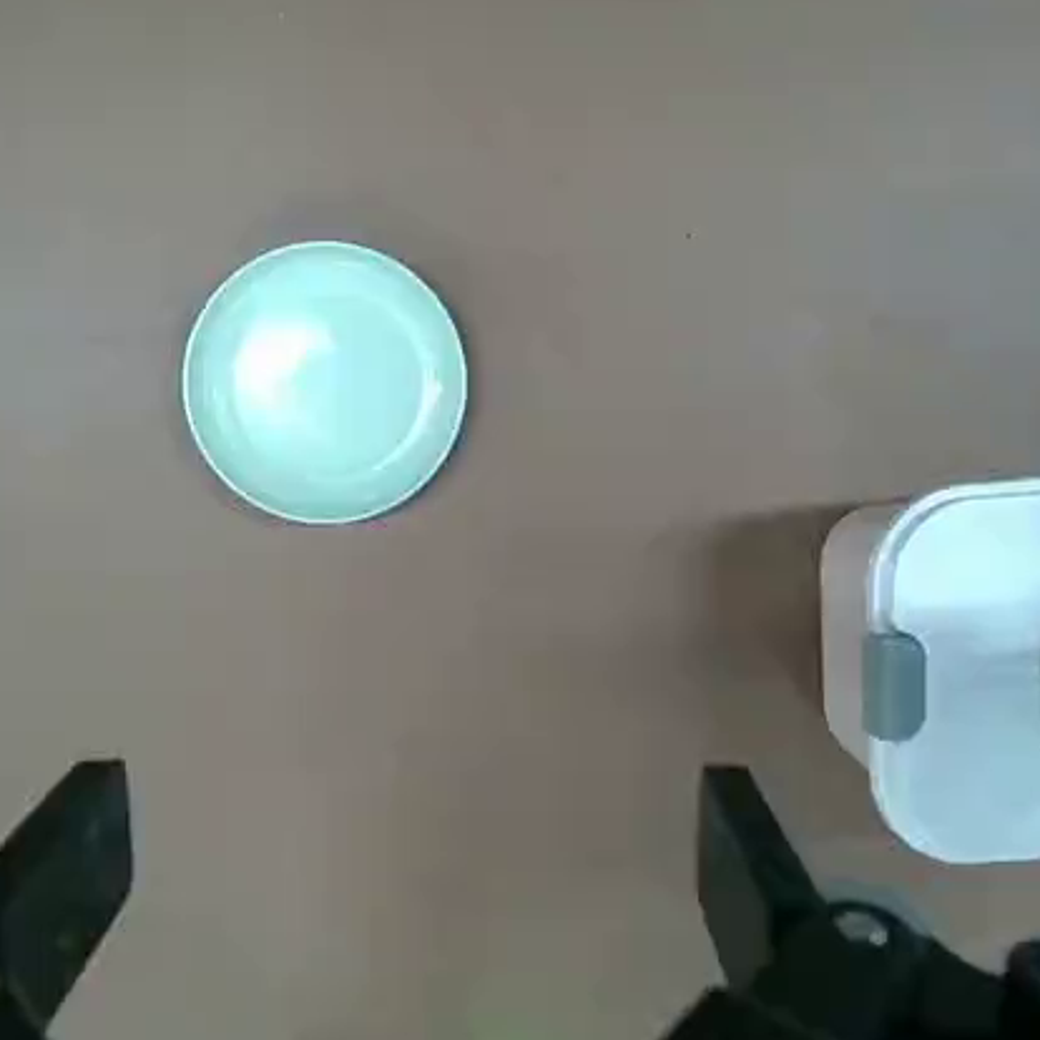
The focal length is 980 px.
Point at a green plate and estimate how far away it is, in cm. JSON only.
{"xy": [325, 362], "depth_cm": 71.0}
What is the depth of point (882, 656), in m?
0.596
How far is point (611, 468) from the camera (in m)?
0.736
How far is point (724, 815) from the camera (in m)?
0.123
